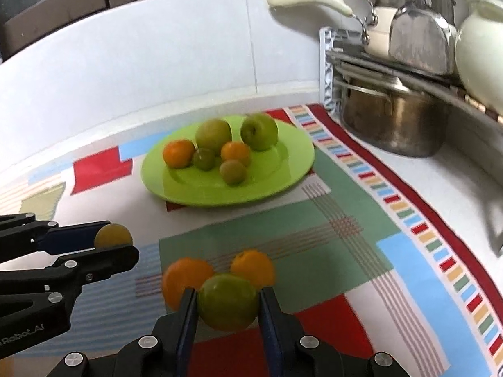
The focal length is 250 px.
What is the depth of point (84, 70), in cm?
28.8
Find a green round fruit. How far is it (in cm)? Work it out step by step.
Location: (227, 300)
Edges: (197, 302), (259, 302)
Size in the image = 259 - 197 = 62 px
Real size: about 2.8 cm
Distance from the camera = focal length * real size / size in the image = 250 * 2.8 / 62 = 11.3 cm
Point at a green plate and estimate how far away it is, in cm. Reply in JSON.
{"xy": [275, 169], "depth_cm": 28.5}
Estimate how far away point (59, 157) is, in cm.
35.4
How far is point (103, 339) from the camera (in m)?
0.168
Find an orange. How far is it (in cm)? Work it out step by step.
Location: (186, 272)
Edges: (164, 297), (202, 260)
Size in the image = sqrt((202 - 164)^2 + (297 - 260)^2) = 53 px
Real size: about 3.7 cm
Distance from the camera = focal length * real size / size in the image = 250 * 3.7 / 53 = 17.5 cm
